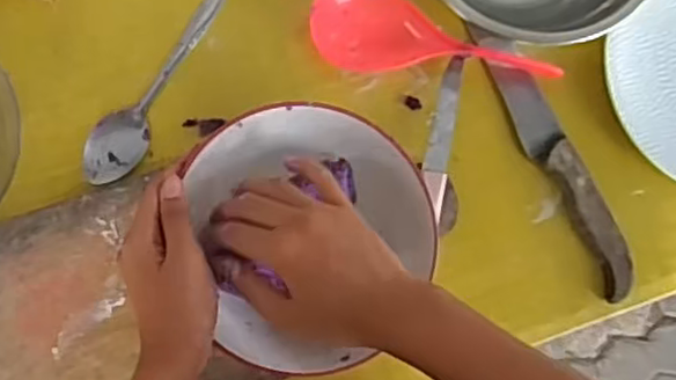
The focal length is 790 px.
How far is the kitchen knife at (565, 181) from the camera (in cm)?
59.9
